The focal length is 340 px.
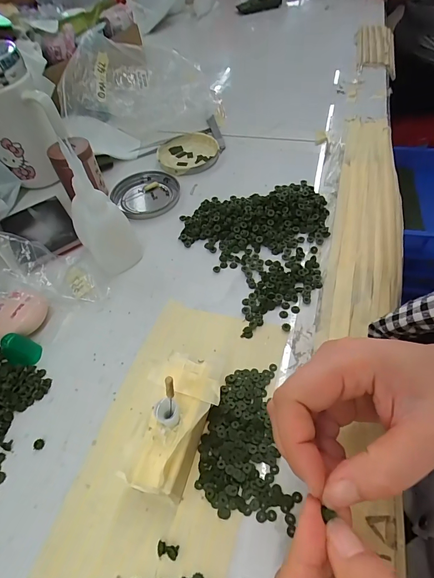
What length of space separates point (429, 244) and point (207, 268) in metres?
0.673

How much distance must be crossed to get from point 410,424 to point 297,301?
14.9cm

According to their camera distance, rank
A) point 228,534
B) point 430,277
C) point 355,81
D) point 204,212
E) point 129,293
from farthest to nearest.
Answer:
1. point 430,277
2. point 355,81
3. point 204,212
4. point 129,293
5. point 228,534

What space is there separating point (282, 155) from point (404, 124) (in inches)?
33.36

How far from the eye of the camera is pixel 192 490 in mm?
216

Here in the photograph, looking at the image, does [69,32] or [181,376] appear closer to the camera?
[181,376]

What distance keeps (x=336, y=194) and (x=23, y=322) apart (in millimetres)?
335

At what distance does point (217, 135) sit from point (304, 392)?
40.7 cm

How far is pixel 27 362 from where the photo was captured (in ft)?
0.908

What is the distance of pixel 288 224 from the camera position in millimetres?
347

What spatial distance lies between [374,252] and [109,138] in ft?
1.230

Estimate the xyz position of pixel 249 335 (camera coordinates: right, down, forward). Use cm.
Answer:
(2.6, 3.8, 27.9)

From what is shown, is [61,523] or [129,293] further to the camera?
[129,293]

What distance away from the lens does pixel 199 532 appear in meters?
0.203

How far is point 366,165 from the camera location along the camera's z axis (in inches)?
15.74

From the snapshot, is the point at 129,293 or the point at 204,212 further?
the point at 204,212

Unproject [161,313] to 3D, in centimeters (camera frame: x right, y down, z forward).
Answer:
(-4.8, 2.1, 30.2)

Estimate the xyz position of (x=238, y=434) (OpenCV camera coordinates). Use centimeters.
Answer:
(1.5, 9.7, 23.0)

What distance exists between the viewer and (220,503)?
209 millimetres

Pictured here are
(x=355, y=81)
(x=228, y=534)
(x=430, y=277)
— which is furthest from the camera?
(x=430, y=277)

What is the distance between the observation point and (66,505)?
217 mm

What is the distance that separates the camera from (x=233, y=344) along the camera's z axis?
0.277 meters

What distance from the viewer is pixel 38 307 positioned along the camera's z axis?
0.300m
